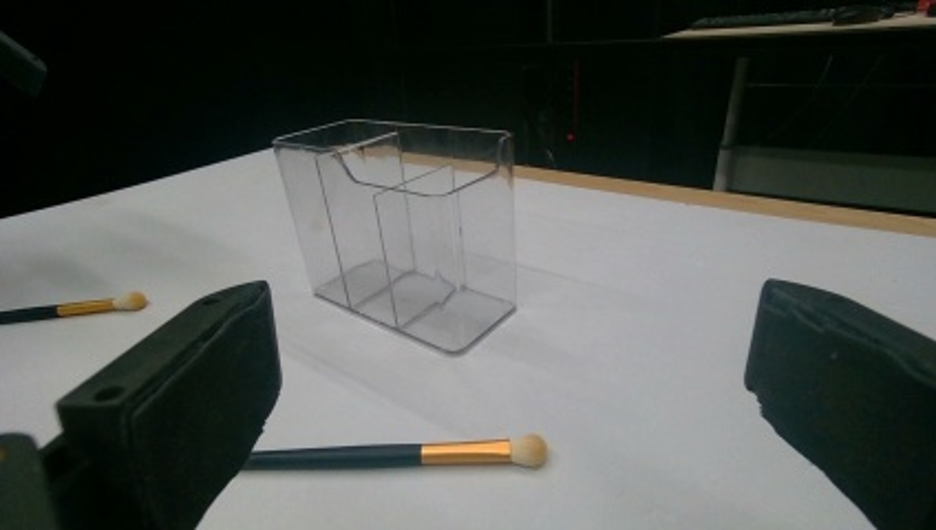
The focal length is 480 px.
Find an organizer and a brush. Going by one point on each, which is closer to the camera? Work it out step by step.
Organizer: pixel (387, 230), depth ≈ 23.3 cm
Brush: pixel (522, 451), depth ≈ 18.0 cm
Comparison: 18.0 < 23.3
Closer to the camera: brush
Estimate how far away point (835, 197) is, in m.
1.439
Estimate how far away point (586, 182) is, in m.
0.541
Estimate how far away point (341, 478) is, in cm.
18.4
